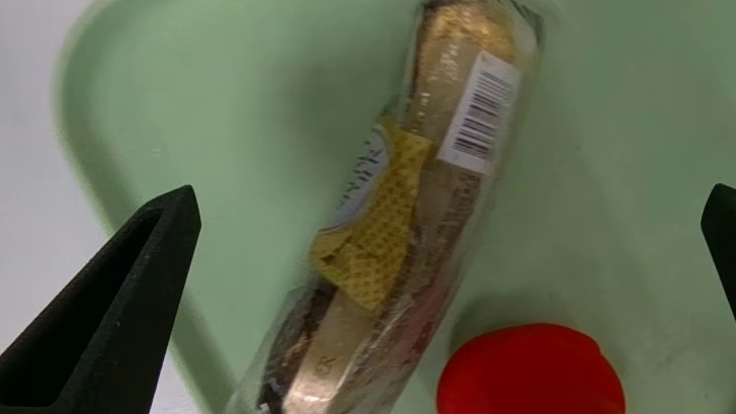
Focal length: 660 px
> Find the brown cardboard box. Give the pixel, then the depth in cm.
The camera can't see the brown cardboard box from here.
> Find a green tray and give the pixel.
(700, 17)
